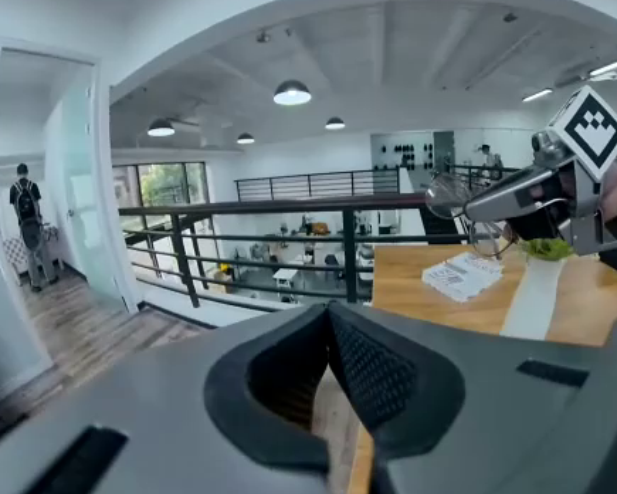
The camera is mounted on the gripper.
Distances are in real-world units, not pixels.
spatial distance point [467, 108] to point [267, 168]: 7.0 metres
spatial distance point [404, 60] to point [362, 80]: 1.4 metres
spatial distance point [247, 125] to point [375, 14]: 5.2 metres
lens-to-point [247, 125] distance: 6.2 metres
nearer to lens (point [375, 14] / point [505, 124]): Point [375, 14]
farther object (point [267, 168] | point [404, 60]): Point [267, 168]
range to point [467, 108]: 4.8 metres
